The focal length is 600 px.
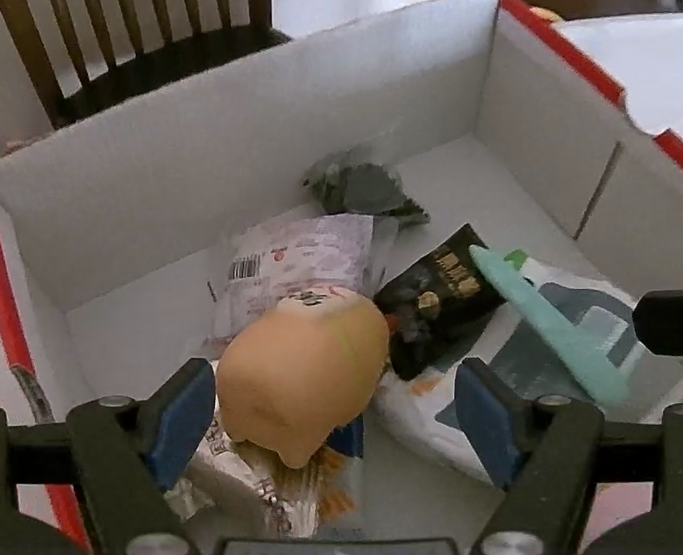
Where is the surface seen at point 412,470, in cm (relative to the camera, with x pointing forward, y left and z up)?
(26.1, -3.2, -8.7)

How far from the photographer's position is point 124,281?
1.015 ft

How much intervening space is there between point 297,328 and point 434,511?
114mm

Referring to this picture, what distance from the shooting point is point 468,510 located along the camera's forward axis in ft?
0.826

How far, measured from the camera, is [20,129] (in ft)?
3.347

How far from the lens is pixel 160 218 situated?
0.951ft

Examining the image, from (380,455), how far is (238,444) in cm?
7.6

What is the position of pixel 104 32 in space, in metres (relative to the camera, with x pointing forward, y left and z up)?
(0.860, 0.381, 0.386)

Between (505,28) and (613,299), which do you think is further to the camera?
(505,28)

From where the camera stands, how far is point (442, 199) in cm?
34.9

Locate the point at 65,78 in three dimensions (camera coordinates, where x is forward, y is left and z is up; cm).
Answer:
(88.0, 45.3, 31.8)

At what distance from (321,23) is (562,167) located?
3.084 feet

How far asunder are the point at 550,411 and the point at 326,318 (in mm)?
116

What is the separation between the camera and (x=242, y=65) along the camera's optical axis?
24.7 cm

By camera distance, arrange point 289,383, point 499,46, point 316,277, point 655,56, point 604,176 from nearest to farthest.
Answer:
1. point 289,383
2. point 316,277
3. point 604,176
4. point 499,46
5. point 655,56

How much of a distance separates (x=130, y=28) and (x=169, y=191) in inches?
29.70

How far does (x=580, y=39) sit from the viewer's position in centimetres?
44.3

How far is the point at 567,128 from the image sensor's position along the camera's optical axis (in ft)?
0.968

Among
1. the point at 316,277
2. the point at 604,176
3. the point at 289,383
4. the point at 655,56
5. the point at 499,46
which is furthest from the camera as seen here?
the point at 655,56

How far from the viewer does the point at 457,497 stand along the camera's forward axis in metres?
0.255

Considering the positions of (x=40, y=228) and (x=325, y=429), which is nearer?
(x=325, y=429)

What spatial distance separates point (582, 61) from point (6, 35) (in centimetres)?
95.8

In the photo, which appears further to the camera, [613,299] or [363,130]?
[363,130]
